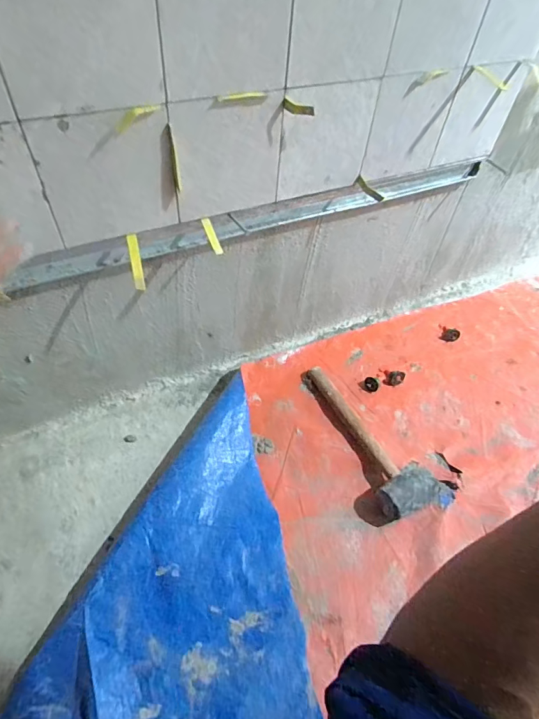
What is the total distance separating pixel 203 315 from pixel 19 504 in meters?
0.450

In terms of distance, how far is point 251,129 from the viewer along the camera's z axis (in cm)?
54.0

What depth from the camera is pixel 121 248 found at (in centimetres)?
58.7

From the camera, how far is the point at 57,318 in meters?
0.640

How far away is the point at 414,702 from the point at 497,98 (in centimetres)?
82.1

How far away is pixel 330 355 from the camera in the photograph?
972 mm

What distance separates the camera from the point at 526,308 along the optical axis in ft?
3.737

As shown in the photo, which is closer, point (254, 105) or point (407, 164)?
point (254, 105)

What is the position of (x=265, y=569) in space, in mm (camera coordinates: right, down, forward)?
(-6, 336, 682)

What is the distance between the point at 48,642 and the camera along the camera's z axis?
59.6 centimetres

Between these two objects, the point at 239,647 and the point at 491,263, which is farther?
the point at 491,263

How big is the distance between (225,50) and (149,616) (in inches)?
29.09

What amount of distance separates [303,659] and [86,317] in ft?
1.973

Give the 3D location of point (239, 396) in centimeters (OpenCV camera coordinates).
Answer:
(-5.9, 7.2, 82.6)

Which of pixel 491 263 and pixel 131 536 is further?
pixel 491 263

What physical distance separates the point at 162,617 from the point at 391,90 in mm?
822

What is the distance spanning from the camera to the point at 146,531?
673 millimetres

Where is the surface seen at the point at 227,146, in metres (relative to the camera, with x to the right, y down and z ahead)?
(-0.054, -0.272, 0.544)

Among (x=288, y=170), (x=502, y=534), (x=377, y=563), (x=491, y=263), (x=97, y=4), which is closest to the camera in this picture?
(x=502, y=534)

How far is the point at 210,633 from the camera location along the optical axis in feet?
2.050

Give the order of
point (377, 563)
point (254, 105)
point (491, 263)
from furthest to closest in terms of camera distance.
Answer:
1. point (491, 263)
2. point (377, 563)
3. point (254, 105)

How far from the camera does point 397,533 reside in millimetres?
736

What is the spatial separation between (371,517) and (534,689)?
0.503 metres
